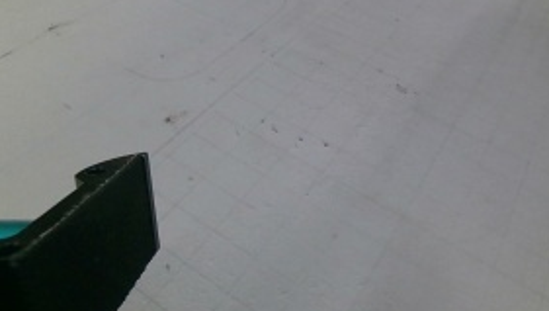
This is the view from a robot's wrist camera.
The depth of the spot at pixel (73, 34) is 29 cm.
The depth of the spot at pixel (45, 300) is 7 cm.
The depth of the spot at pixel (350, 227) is 21 cm.
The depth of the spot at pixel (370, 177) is 23 cm.
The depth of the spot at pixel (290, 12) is 33 cm.
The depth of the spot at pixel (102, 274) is 8 cm.
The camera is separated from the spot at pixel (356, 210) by 21 cm.
